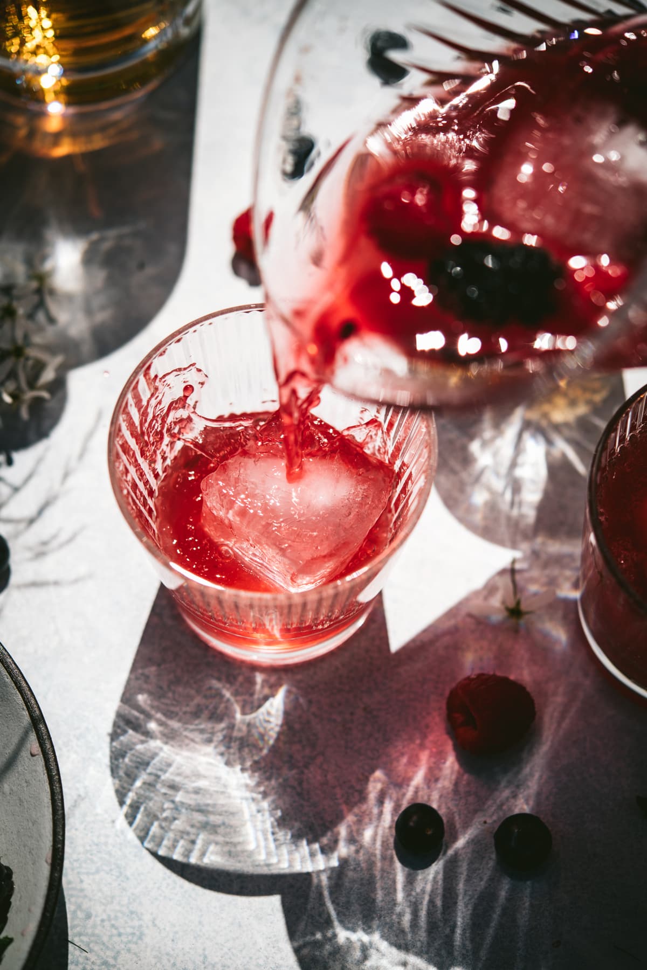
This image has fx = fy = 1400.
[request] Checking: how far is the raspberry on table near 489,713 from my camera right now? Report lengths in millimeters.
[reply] About 371 millimeters
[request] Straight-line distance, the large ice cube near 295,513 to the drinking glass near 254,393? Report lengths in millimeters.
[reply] About 42 millimeters
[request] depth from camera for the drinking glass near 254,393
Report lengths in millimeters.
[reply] About 405 millimeters
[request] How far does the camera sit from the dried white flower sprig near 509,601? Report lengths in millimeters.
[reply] About 402 millimeters
